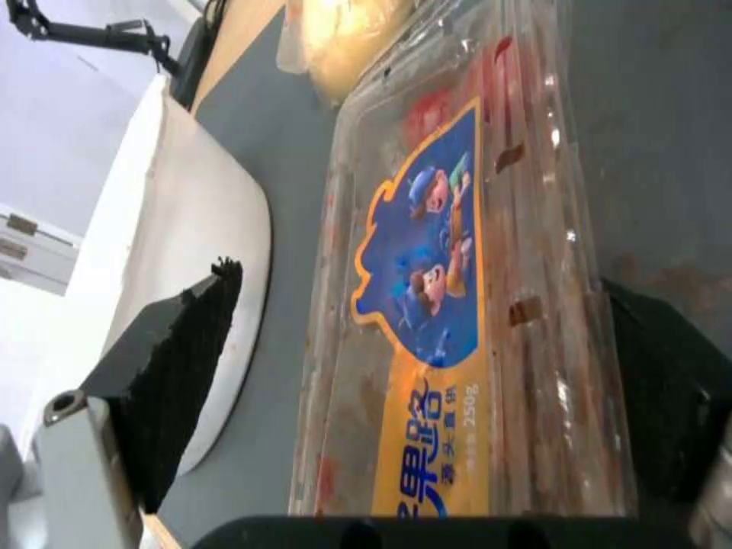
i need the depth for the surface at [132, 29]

64.8 cm

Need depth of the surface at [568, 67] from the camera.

13.2 cm

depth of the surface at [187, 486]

25.2 cm

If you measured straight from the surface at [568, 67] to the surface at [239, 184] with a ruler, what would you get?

20.0 cm

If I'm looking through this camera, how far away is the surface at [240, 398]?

23.3 cm

